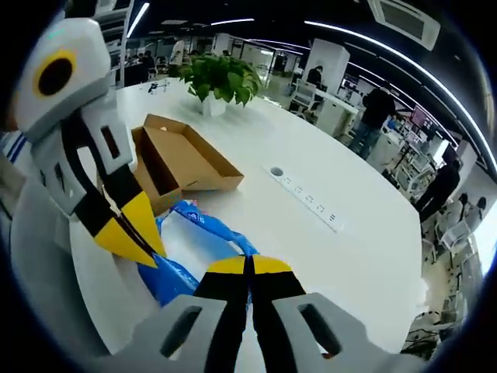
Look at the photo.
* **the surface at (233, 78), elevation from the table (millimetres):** 201
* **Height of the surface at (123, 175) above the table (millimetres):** 225
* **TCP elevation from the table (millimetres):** 170
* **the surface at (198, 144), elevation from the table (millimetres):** 30
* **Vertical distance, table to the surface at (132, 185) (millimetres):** 220
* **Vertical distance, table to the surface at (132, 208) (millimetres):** 211
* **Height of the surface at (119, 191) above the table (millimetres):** 220
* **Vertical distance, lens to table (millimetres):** 294
